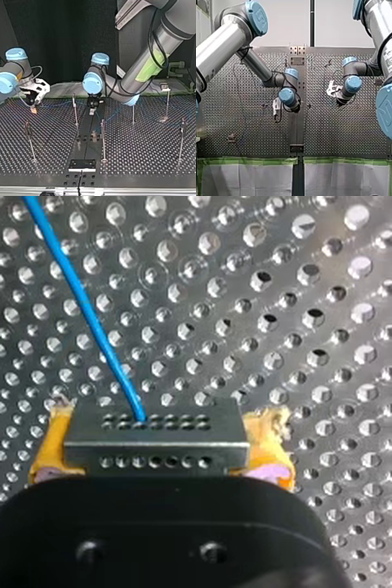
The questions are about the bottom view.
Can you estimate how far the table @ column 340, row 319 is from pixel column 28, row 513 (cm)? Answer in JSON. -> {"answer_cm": 17.7}
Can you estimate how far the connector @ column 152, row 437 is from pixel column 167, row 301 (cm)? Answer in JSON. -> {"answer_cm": 14.2}
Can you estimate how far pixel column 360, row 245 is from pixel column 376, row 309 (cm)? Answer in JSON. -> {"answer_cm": 2.8}
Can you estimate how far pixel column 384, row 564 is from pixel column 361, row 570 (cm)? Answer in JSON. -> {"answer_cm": 1.4}
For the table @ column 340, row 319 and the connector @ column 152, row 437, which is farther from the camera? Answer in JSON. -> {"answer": "table"}
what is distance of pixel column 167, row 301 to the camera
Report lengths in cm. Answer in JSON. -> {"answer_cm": 24.1}
